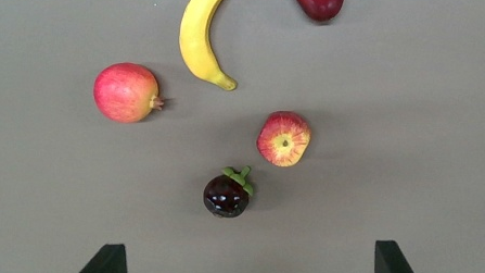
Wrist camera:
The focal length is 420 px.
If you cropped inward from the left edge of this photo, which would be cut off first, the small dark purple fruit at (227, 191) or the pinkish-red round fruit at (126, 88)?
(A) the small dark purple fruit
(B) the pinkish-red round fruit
(B)
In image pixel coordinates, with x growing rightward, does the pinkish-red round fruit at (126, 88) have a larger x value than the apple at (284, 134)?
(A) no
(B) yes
(A)
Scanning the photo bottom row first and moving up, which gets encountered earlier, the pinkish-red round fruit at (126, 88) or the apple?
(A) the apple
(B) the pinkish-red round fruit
(A)
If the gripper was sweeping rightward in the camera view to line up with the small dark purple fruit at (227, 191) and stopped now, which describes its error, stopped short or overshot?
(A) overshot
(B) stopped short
(A)
